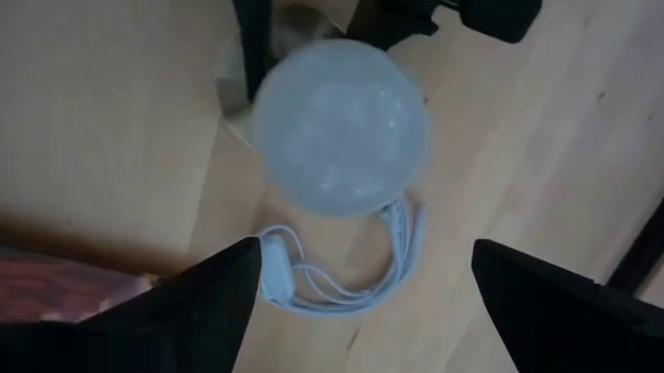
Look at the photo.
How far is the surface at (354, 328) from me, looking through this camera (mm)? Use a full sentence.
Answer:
The surface at (354, 328) has a depth from the camera of 338 mm.
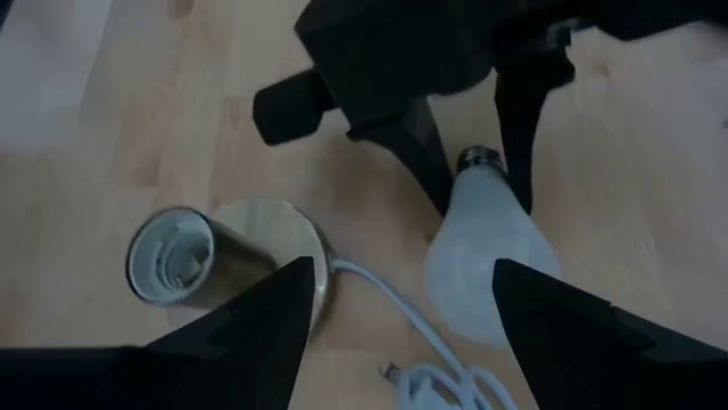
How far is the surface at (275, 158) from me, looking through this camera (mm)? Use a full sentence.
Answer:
The surface at (275, 158) has a depth from the camera of 249 mm.
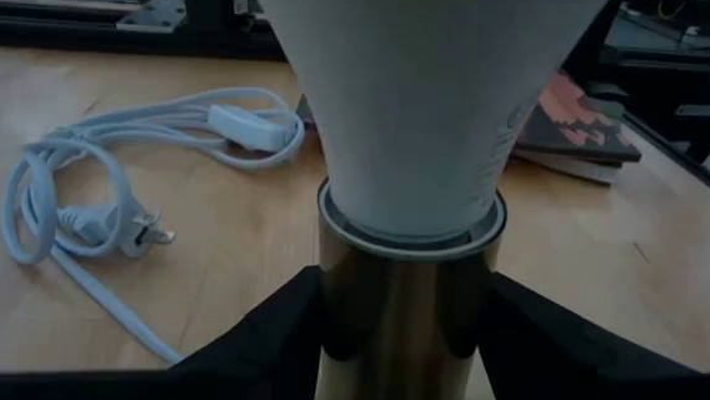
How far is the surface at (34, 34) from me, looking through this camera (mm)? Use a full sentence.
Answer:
The surface at (34, 34) has a depth from the camera of 363 mm.
